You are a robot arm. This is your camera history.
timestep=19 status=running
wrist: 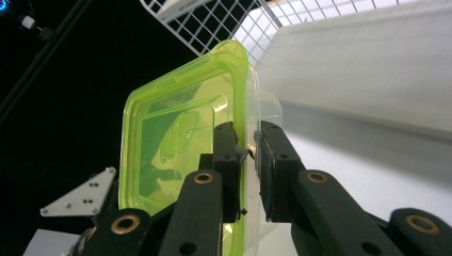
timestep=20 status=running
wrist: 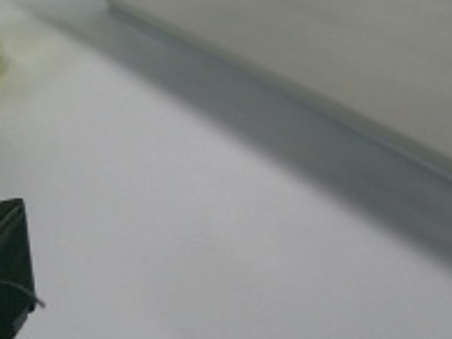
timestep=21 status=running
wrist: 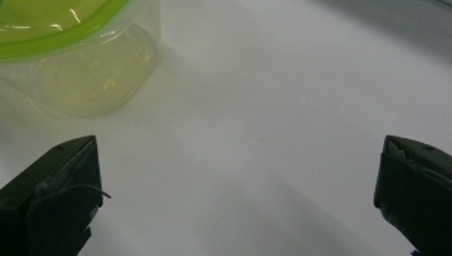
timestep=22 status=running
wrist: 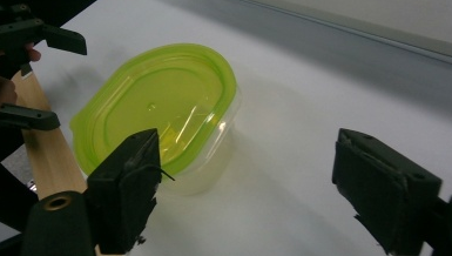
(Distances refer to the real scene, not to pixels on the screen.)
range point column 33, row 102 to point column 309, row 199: 34.8 cm
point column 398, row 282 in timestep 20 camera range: 21.2 cm
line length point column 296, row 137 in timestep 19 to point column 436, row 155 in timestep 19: 14.0 cm
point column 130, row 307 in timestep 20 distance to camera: 22.0 cm
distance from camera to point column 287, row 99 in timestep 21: 16.4 cm
